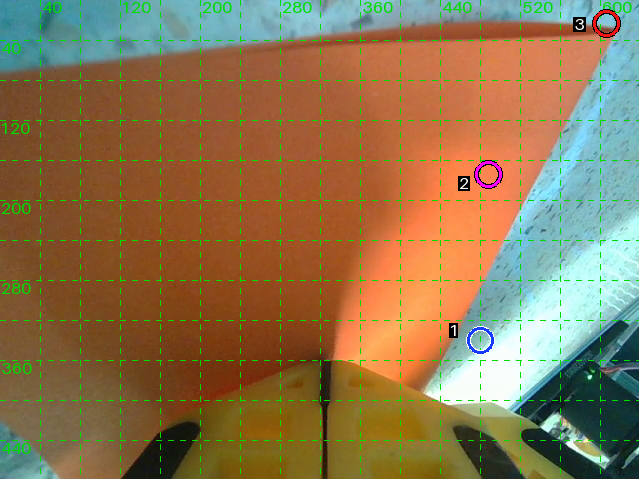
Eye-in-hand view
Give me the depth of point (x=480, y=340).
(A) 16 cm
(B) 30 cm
A
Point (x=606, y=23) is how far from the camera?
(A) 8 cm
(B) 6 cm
A
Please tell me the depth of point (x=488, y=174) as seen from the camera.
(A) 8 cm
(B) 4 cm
A
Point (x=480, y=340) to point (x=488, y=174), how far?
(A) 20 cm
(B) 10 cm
B
